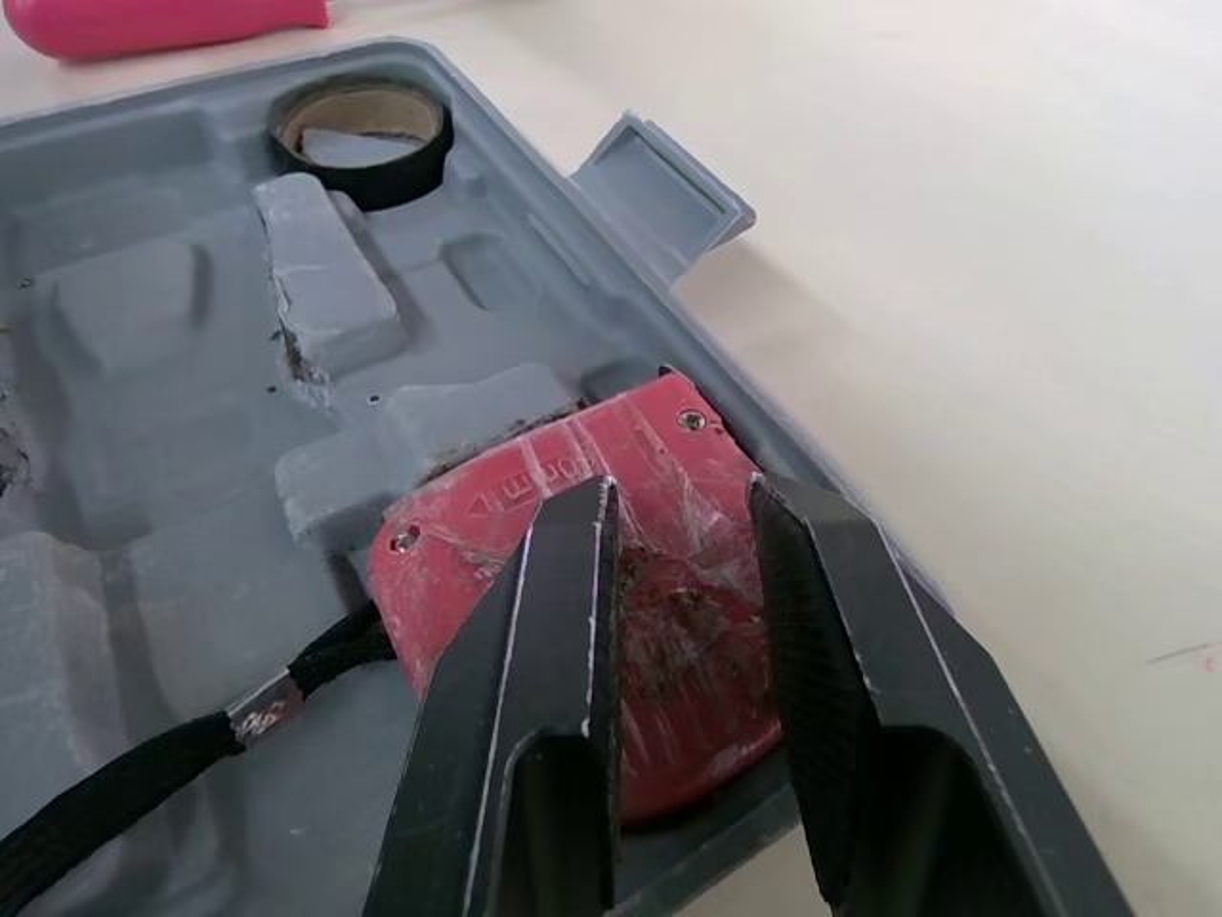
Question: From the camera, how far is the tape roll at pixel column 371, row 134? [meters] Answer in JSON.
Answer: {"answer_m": 0.186}

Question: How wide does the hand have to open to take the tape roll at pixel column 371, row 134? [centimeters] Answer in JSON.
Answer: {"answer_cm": 4.1}

